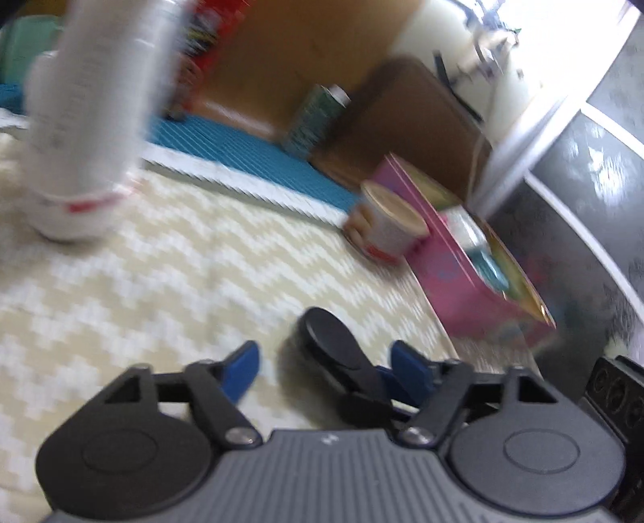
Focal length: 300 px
Q: Which of the two, pixel (x=479, y=387) or pixel (x=251, y=249), is further from the camera?
A: Pixel (x=251, y=249) is further.
Q: What is the distance between the camera and pixel (x=409, y=118)?
A: 496 mm, roughly.
Q: Relative to pixel (x=341, y=239), how far back does pixel (x=377, y=95) sit?
A: Pixel (x=377, y=95) is farther by 157 mm.
Q: depth of pixel (x=122, y=266)
A: Estimated at 139 mm.
Q: Estimate the real-world distance between pixel (x=377, y=95) and pixel (x=251, y=249).
A: Just about 414 mm.
